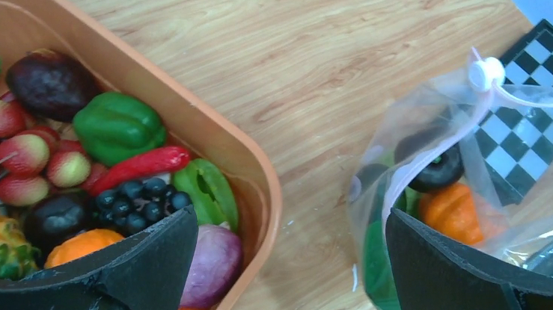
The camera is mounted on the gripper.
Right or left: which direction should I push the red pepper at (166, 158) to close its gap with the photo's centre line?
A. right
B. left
A.

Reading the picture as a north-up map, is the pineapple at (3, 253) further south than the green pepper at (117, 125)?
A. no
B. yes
B.

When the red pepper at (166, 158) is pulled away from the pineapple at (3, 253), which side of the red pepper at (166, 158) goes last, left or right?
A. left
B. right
A.

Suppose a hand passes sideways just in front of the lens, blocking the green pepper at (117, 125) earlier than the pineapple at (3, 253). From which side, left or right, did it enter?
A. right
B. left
A.

